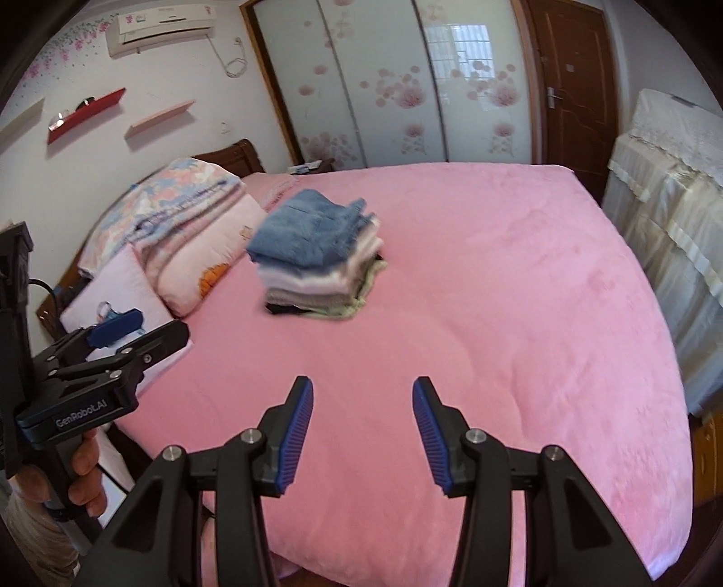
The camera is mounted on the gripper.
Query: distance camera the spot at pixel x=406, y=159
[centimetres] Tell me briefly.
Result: In camera coordinates, the spot at pixel x=406, y=159 has a depth of 198.0cm.
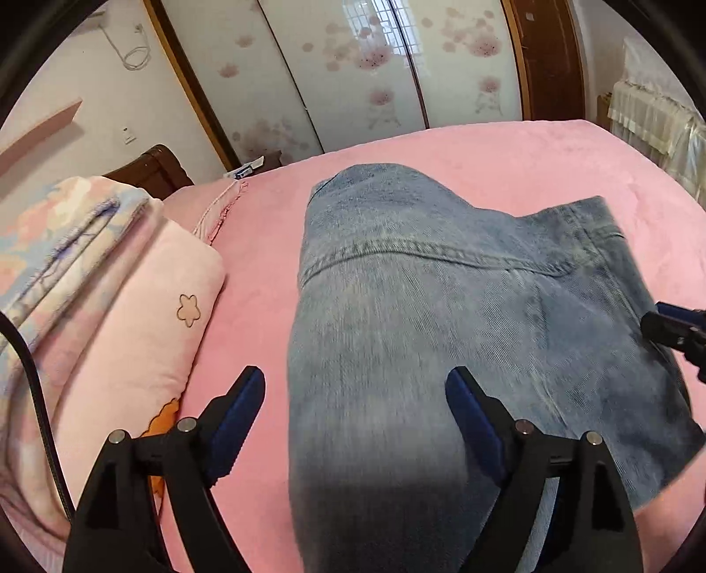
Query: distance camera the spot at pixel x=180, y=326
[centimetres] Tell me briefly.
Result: In camera coordinates, the spot at pixel x=180, y=326 has a depth of 41.7cm.
